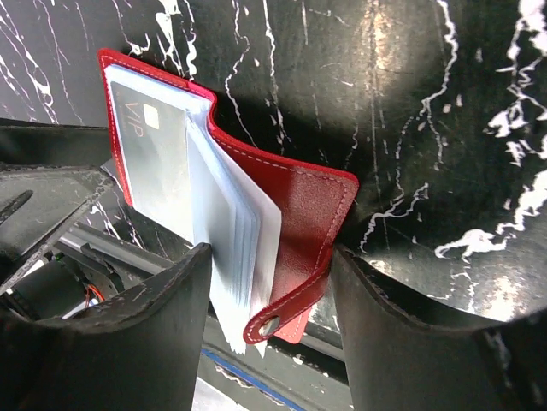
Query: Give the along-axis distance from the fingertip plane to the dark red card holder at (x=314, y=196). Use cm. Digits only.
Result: 0.6
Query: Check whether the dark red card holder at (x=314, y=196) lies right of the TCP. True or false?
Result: true
